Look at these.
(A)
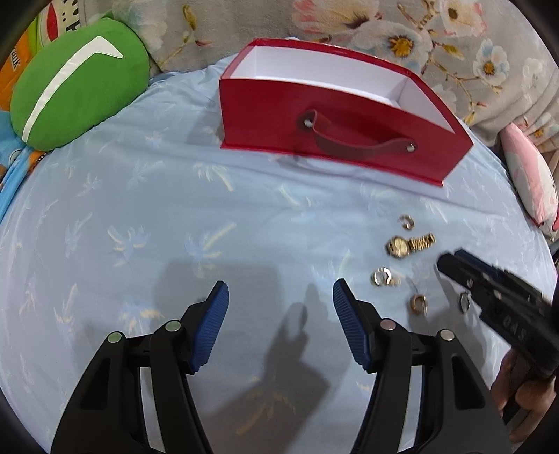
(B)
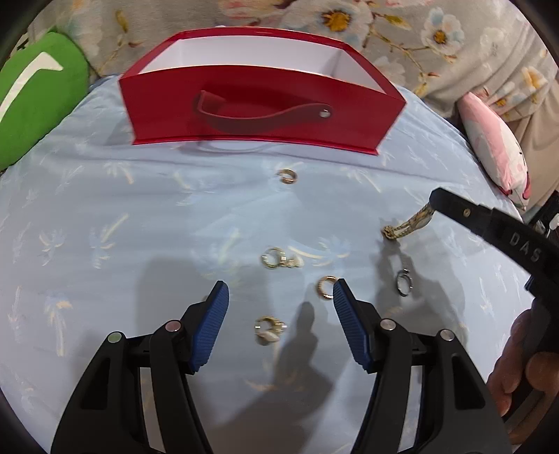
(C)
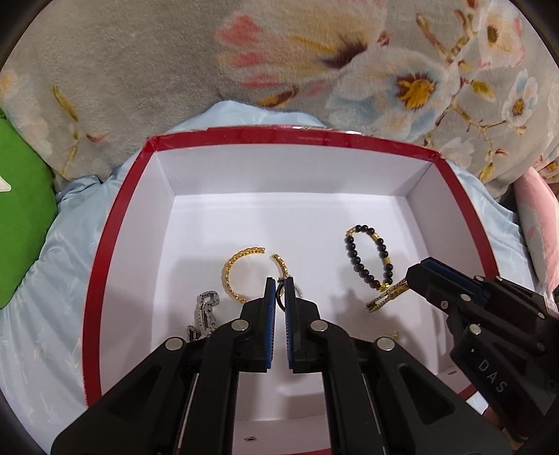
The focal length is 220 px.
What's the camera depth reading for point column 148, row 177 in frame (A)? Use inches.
about 8 in
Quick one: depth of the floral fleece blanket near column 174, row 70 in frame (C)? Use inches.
about 7 in
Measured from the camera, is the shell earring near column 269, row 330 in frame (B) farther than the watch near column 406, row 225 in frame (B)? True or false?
false
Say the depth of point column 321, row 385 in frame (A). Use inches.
about 4 in
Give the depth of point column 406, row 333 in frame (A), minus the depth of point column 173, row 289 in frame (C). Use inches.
-5 in
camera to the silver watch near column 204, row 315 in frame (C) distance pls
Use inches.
about 7 in
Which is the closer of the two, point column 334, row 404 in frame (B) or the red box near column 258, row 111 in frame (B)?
point column 334, row 404 in frame (B)
